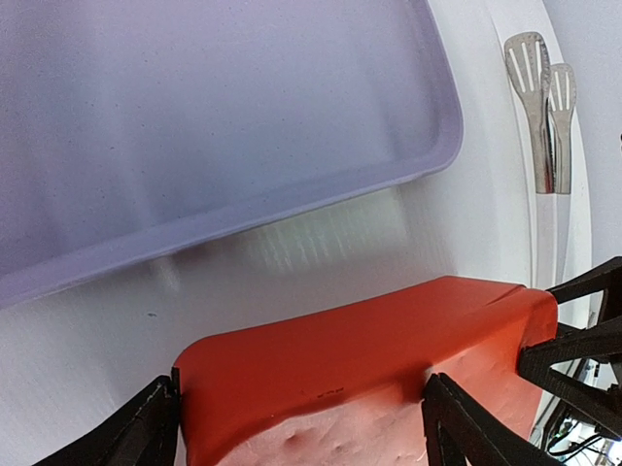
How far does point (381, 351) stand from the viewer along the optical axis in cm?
10.0

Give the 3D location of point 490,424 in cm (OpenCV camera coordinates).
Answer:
(4.5, 4.8, 6.1)

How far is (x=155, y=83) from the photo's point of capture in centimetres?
10.8

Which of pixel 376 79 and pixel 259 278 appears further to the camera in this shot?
pixel 376 79

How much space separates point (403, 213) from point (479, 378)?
93 millimetres

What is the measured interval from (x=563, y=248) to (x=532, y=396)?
0.20m

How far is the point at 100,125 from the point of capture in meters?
0.10

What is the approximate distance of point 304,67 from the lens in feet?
0.45

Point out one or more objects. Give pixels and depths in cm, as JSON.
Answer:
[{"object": "tray", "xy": [194, 146], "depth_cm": 11.7}]

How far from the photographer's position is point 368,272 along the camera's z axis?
6.34 inches

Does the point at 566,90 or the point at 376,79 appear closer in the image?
the point at 376,79

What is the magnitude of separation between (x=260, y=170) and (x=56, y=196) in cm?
7.9

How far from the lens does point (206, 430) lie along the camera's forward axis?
72mm

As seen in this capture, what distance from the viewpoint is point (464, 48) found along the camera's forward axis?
201mm

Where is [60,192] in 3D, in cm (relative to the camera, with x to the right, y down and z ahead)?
(-8.4, -1.2, 9.4)

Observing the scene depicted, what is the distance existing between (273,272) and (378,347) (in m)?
0.05

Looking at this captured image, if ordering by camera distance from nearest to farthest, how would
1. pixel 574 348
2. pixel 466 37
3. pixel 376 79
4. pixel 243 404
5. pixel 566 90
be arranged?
pixel 243 404, pixel 574 348, pixel 376 79, pixel 466 37, pixel 566 90

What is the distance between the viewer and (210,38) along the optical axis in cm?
11.6
